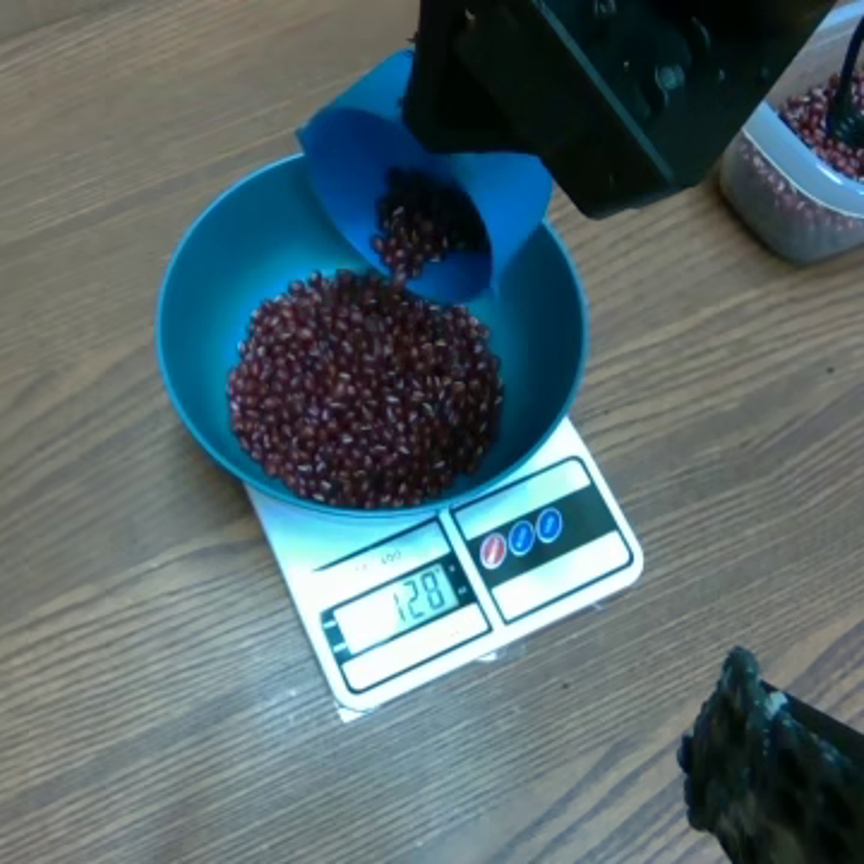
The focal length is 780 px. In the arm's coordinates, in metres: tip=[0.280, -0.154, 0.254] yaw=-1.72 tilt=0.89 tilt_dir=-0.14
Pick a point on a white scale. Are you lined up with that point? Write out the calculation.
White scale: at (423, 589)
Going straight down, the gripper lands at: (337, 771)
Offset right in the picture ≈ 0.038 m
Offset up in the picture ≈ 0.073 m
Picture right, in the arm's axes = (cos(yaw), sin(yaw)) = (cos(-1.72), sin(-1.72)) = (-0.149, -0.989)
Picture up, in the arm's axes = (-sin(yaw), cos(yaw)) = (0.989, -0.149)
Move = offset right * picture right + offset up * picture up = 0.038 * (-0.149, -0.989) + 0.073 * (0.989, -0.149) = (0.067, -0.048) m
New position = tip + move = (0.280, -0.154) + (0.067, -0.048) = (0.347, -0.202) m
Distance to move = sqrt(0.067^2 + (-0.048)^2) = 0.082 m
Lined up (within 0.02 m)? 0.082 >= 0.02, so no
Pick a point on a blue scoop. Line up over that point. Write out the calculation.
Blue scoop: at (361, 142)
Going straight down, the gripper lands at: (337, 771)
Offset right in the picture ≈ 0.007 m
Offset up in the picture ≈ 0.196 m
Picture right, in the arm's axes = (cos(yaw), sin(yaw)) = (cos(-1.72), sin(-1.72)) = (-0.149, -0.989)
Picture up, in the arm's axes = (-sin(yaw), cos(yaw)) = (0.989, -0.149)
Move = offset right * picture right + offset up * picture up = 0.007 * (-0.149, -0.989) + 0.196 * (0.989, -0.149) = (0.193, -0.036) m
New position = tip + move = (0.280, -0.154) + (0.193, -0.036) = (0.473, -0.190) m
Distance to move = sqrt(0.193^2 + (-0.036)^2) = 0.196 m
Already lined up (within 0.02 m)? 0.196 >= 0.02, so no
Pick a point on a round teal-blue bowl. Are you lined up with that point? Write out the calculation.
Round teal-blue bowl: at (265, 238)
Going straight down, the gripper lands at: (337, 771)
Offset right in the picture ≈ -0.034 m
Offset up in the picture ≈ 0.219 m
Picture right, in the arm's axes = (cos(yaw), sin(yaw)) = (cos(-1.72), sin(-1.72)) = (-0.149, -0.989)
Picture up, in the arm's axes = (-sin(yaw), cos(yaw)) = (0.989, -0.149)
Move = offset right * picture right + offset up * picture up = -0.034 * (-0.149, -0.989) + 0.219 * (0.989, -0.149) = (0.222, 0.001) m
New position = tip + move = (0.280, -0.154) + (0.222, 0.001) = (0.502, -0.153) m
Distance to move = sqrt(0.222^2 + 0.001^2) = 0.222 m
Lined up (within 0.02 m)? 0.222 >= 0.02, so no
